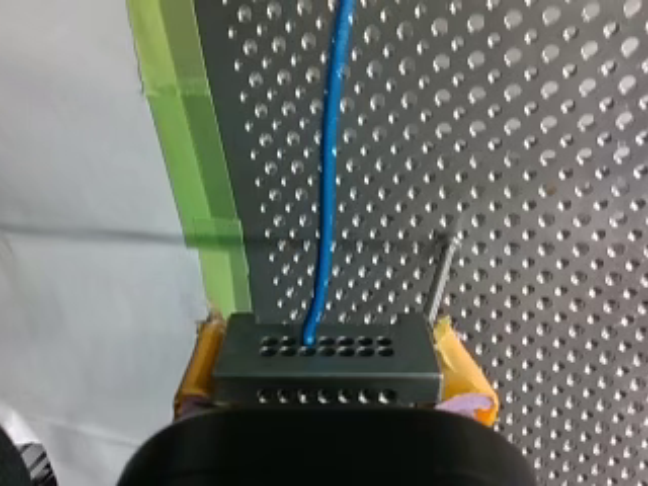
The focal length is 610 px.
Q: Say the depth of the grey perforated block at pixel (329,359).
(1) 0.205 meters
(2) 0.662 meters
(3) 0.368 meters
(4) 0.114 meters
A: (4)
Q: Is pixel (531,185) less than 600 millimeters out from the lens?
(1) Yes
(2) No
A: (1)
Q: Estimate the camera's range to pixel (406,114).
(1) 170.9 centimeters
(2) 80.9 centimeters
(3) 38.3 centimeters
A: (3)
